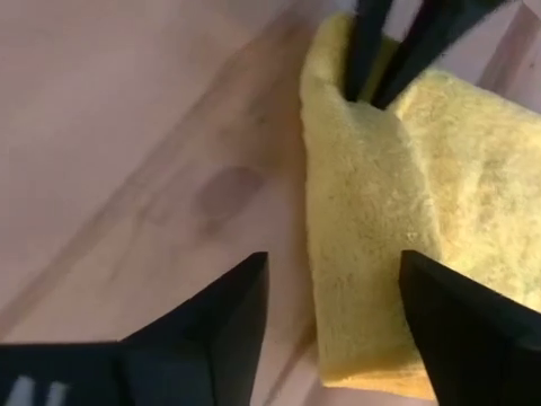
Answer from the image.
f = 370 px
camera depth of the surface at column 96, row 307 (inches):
4.4
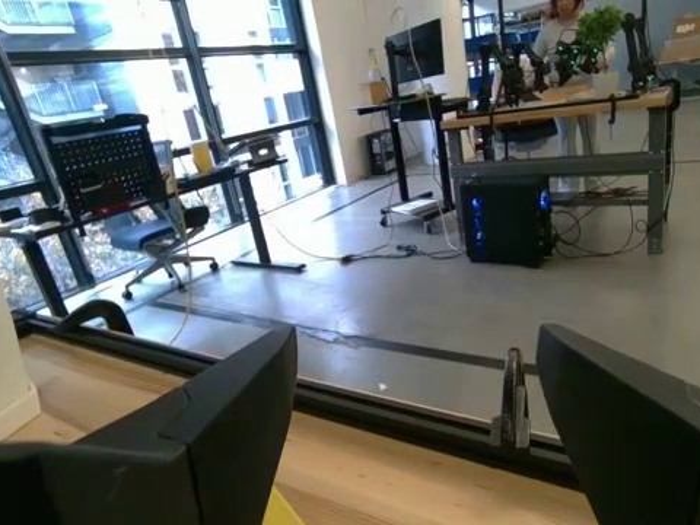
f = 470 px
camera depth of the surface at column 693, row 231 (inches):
94.6
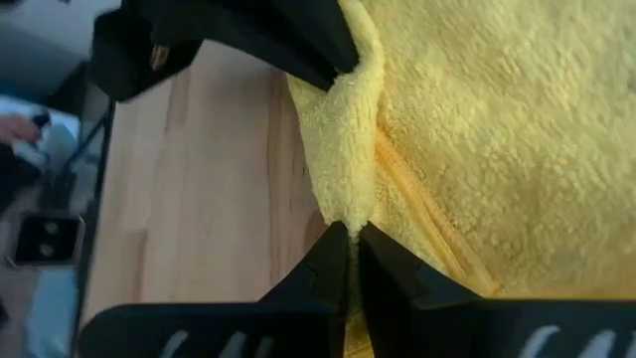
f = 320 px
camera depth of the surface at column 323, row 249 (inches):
3.3
